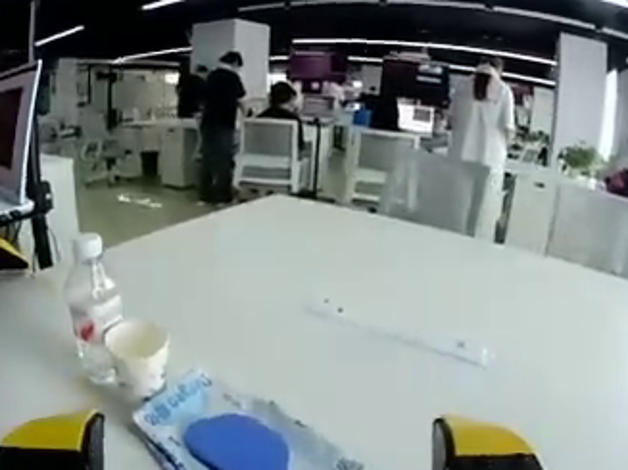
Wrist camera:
- Which is more close to camera, the thin white strip at (x=408, y=330) or pixel (x=527, y=139)?
- The thin white strip at (x=408, y=330).
- Which one is less deep in the scene, the laptop at (x=4, y=142) or the white table at (x=590, y=392)?
- The white table.
- Relative to the camera, is the white cup at (x=139, y=353) farther off than pixel (x=484, y=396)? Write 1 for yes and 0 for no.
- 0
- From the camera, how far is pixel (x=529, y=77)?
- ~5.080 metres.
